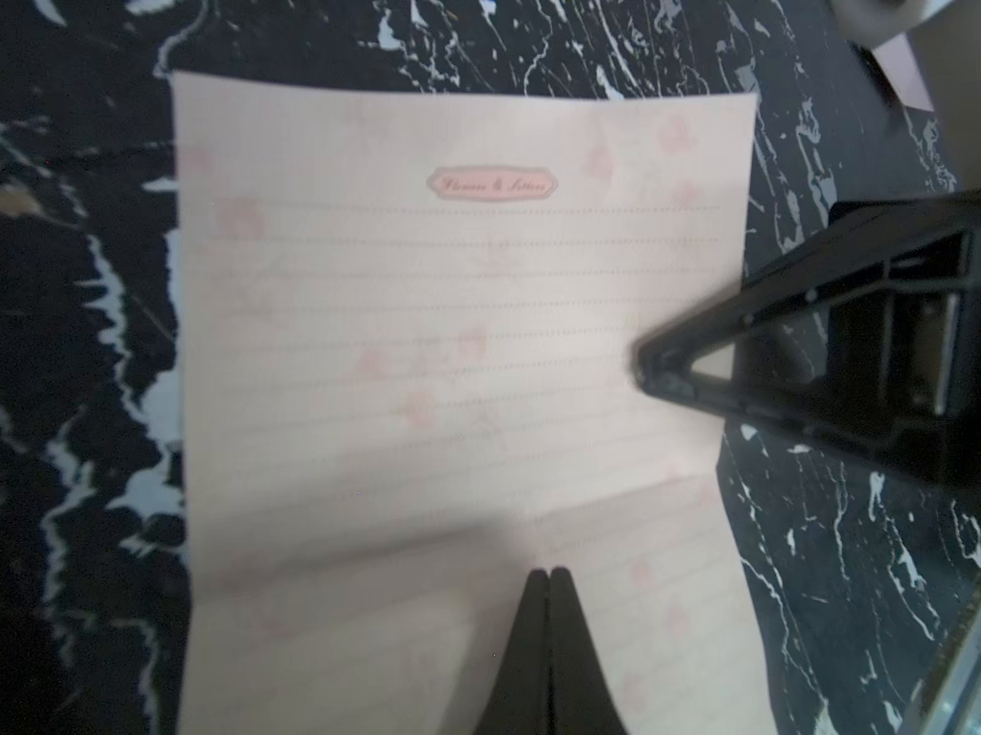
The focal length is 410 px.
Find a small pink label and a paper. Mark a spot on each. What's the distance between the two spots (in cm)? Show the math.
Small pink label: at (460, 182), depth ≈ 11.3 cm
Paper: at (439, 253), depth ≈ 10.7 cm
Difference across the image ≈ 2.0 cm
Depth difference = 11.3 - 10.7 = 0.6 cm
Distance = √(difference across the image² + depth difference²) = √(2.0² + 0.6²) = 2.1 cm
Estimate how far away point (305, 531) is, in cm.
8.9
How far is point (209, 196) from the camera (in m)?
0.089
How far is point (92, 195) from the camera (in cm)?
8.1
